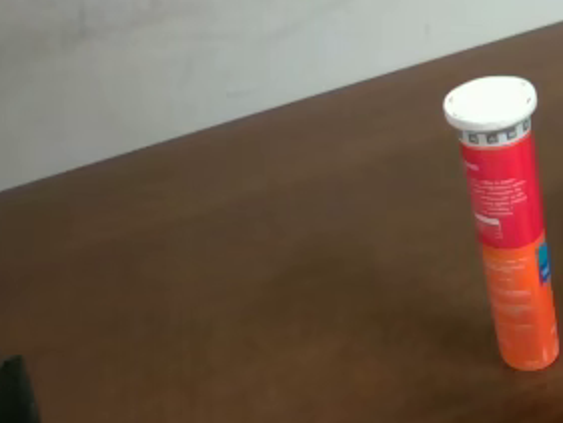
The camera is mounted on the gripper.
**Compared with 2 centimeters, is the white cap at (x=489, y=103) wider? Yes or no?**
yes

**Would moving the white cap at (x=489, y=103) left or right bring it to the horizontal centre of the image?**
left

